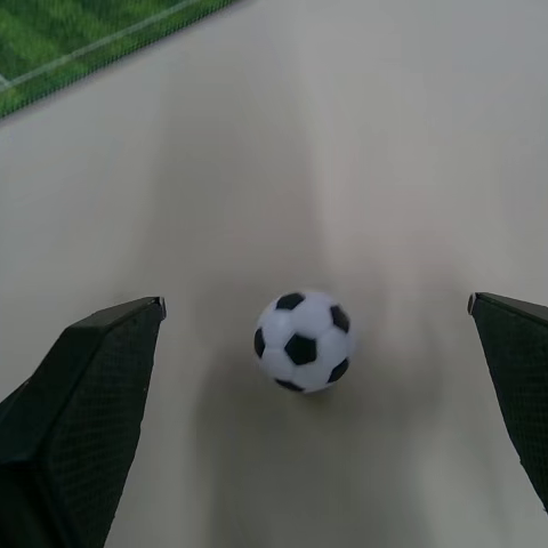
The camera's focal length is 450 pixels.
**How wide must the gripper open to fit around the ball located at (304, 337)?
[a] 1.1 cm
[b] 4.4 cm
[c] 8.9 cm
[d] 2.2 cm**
d

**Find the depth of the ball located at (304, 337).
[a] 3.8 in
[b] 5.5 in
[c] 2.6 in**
a

